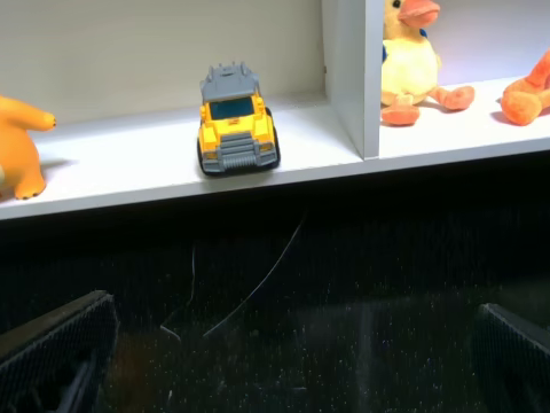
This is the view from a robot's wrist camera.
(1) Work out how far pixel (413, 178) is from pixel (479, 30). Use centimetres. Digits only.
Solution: 17.3
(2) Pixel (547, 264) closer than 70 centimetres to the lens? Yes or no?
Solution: yes
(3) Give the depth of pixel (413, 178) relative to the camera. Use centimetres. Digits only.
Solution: 43.9
